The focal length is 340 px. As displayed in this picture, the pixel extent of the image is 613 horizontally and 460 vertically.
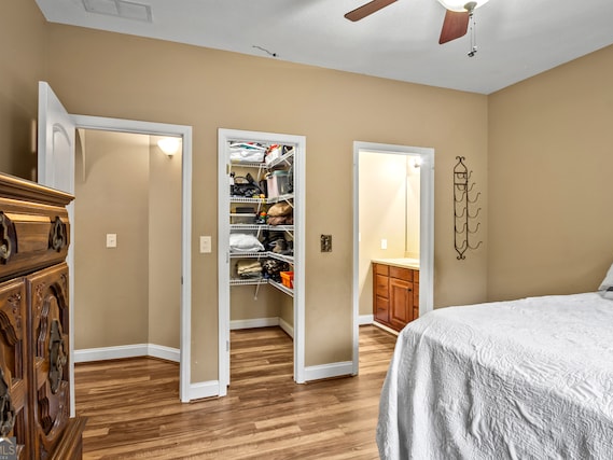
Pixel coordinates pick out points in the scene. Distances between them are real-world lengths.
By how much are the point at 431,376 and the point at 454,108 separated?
2808 mm

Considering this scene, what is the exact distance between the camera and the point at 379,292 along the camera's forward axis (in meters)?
4.60

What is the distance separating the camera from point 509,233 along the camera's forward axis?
3.43 meters

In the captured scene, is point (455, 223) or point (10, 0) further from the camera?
point (455, 223)

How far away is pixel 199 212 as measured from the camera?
2.57 metres

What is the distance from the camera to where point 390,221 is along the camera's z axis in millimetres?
4852

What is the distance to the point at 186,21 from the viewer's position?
2243mm

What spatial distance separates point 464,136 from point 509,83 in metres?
0.58

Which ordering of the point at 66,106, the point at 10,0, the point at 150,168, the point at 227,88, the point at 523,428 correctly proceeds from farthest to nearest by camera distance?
the point at 150,168, the point at 227,88, the point at 66,106, the point at 10,0, the point at 523,428

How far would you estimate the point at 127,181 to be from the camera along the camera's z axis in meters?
3.32

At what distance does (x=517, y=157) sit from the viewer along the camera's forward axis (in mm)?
3341

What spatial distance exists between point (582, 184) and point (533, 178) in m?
0.40

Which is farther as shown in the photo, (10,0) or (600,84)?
(600,84)

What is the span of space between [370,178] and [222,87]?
263cm

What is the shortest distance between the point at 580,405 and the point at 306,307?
79.5 inches

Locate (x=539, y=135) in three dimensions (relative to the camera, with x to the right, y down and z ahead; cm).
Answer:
(207, -84, 315)

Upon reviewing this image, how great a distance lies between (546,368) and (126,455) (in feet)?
7.02

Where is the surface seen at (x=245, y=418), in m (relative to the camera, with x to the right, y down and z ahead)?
(-0.42, 1.28, 2.32)

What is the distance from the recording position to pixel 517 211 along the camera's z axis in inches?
132

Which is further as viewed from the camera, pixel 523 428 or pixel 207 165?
pixel 207 165

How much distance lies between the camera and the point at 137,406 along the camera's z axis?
2.44 metres

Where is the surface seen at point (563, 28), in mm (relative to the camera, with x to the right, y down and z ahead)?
(1769, -1387, 2444)

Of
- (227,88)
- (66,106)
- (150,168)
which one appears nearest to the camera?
(66,106)
